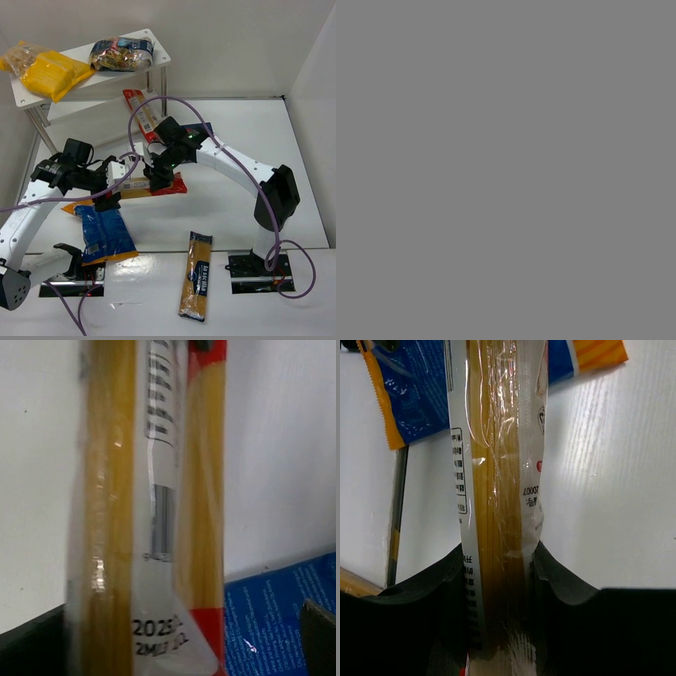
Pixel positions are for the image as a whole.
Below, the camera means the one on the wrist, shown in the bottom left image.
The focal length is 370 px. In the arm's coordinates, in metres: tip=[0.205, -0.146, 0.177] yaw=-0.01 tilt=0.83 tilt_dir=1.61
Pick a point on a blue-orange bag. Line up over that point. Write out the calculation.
Blue-orange bag: at (271, 633)
Where the gripper would land: (189, 606)
Offset right in the image ≈ 0.046 m
Offset up in the image ≈ -0.039 m
Image right, in the arm's axes = (cos(yaw), sin(yaw)) = (cos(-0.01), sin(-0.01)) = (1.000, -0.010)
Image up, in the arm's axes = (-sin(yaw), cos(yaw)) = (0.010, 1.000)
Move = offset right · image right + offset up · image up = 0.046 · (1.000, -0.010) + (-0.039) · (0.010, 1.000) = (0.046, -0.039) m
Goal = tip + move = (0.205, -0.146) + (0.046, -0.039) = (0.251, -0.185) m
Distance to move = √(0.046² + (-0.039)²) = 0.060 m
Lined up before moving (within 0.02 m)? 0.060 ≥ 0.02, so no
